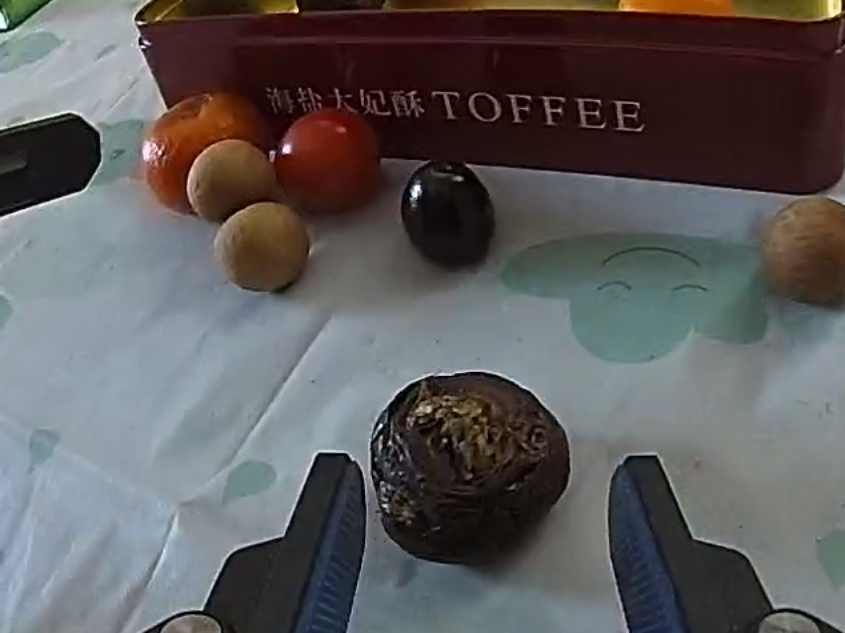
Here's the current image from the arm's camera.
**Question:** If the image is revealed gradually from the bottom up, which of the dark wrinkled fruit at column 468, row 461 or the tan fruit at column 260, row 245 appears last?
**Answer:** The tan fruit.

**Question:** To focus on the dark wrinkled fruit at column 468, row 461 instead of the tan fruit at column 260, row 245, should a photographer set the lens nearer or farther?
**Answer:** Nearer.

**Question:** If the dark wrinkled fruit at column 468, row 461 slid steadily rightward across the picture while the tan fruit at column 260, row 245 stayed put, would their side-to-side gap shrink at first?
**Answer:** No.

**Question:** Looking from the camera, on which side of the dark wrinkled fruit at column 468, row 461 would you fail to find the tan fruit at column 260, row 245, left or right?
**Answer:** Right.

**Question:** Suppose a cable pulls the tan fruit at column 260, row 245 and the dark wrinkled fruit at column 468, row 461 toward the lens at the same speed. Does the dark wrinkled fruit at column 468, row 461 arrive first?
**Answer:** Yes.

